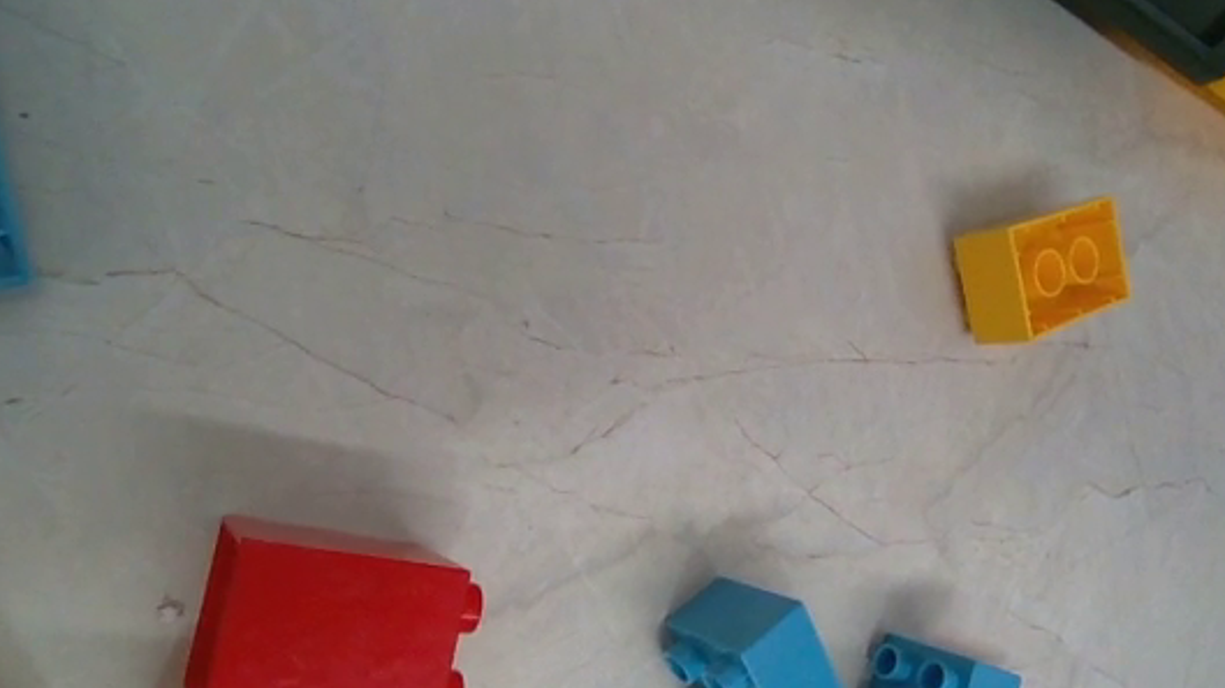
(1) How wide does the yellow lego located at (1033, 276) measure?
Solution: Close to 3.1cm.
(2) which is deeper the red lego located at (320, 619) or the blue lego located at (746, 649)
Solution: The blue lego is deeper.
